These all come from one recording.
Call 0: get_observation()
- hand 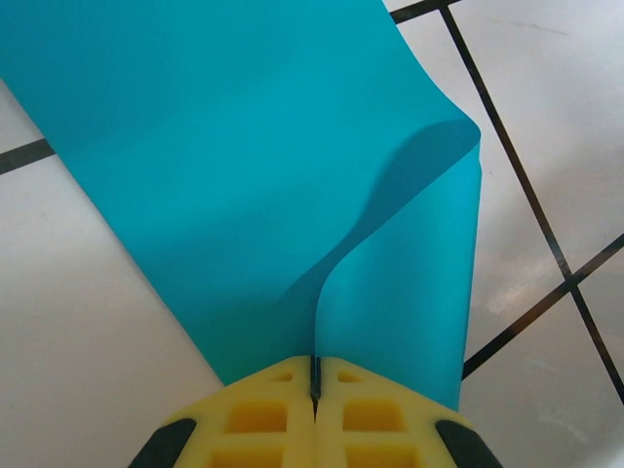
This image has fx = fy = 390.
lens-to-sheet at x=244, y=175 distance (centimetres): 9.4
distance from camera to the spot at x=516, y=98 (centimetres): 12.6
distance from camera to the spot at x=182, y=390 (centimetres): 8.7
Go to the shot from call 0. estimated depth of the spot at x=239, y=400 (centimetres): 7.1
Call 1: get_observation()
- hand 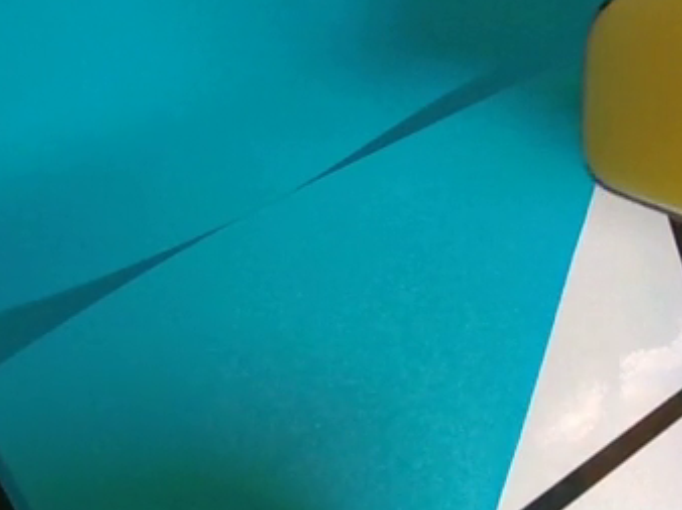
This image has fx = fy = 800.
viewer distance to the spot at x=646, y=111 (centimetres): 6.6
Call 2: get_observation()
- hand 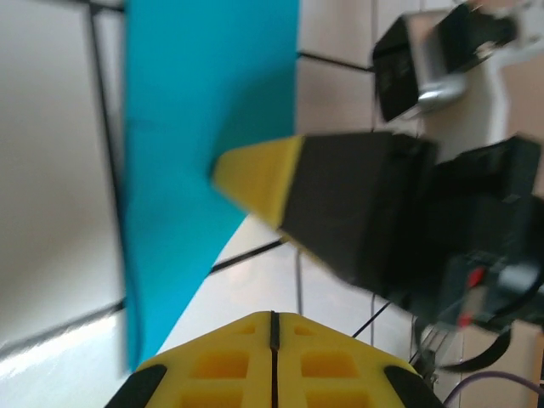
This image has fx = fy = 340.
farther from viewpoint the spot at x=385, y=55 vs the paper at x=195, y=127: spot at x=385, y=55
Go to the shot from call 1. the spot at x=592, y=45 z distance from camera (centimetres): 7.2
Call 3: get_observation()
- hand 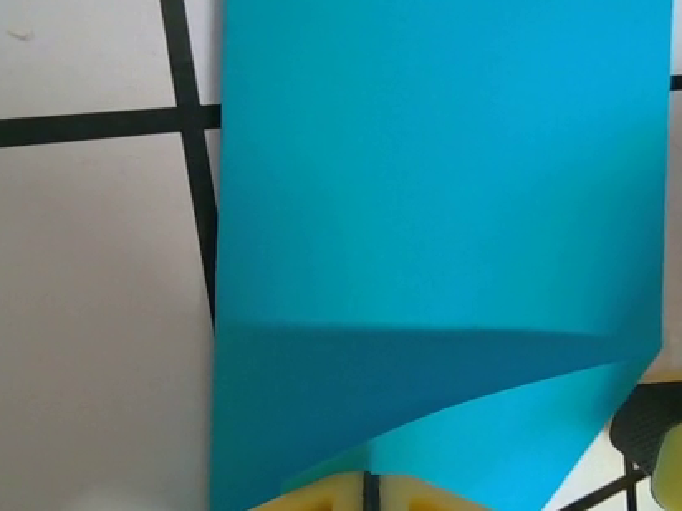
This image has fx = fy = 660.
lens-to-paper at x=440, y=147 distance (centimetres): 12.4
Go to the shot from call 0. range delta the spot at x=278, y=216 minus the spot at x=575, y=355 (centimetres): -3.0
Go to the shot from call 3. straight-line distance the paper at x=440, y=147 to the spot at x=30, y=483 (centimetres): 8.9
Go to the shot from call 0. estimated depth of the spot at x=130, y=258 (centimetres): 8.5
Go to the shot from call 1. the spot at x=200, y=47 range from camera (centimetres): 8.9
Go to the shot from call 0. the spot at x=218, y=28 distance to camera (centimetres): 9.6
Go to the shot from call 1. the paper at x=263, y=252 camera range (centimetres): 9.1
